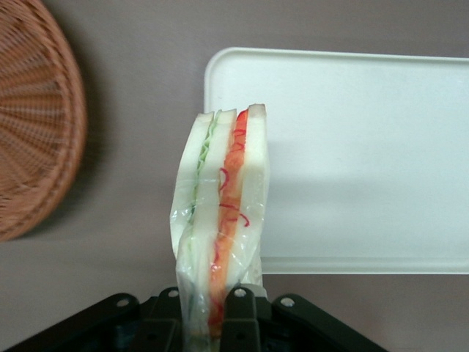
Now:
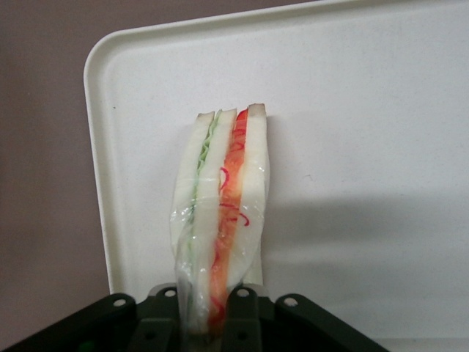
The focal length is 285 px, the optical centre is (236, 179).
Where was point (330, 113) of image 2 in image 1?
[358, 121]
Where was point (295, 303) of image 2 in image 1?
on the gripper
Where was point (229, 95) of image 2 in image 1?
[299, 101]
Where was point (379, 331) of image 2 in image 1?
[362, 251]
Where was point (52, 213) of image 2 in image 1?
[162, 166]
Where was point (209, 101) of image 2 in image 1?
[286, 103]
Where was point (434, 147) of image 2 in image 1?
[410, 149]
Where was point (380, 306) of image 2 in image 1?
[366, 237]
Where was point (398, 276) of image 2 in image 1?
[378, 220]
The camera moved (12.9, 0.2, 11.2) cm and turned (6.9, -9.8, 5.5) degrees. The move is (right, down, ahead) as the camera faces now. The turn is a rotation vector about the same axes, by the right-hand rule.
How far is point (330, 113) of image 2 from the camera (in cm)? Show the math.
Match in image 1: (358, 121)
Lens distortion: small
With the camera's turn undone = (358, 121) rotated by (-6.9, 9.8, -5.5) degrees = (412, 138)
Parallax in x = 412 − 330 = 82 px
Pixels from centre = 412 − 236 = 176 px
Depth = (focal length × move right − pixels from centre × move ahead) ÷ parallax = (285 × 12.9 − 176 × 11.2) ÷ 82 = (3676.5 − 1971.2) ÷ 82 = 1705.3 ÷ 82 = 20.8 cm
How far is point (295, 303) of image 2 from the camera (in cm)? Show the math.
Match in image 1: it moves with the camera, so can't triangulate
Depth ≈ 10.7 cm
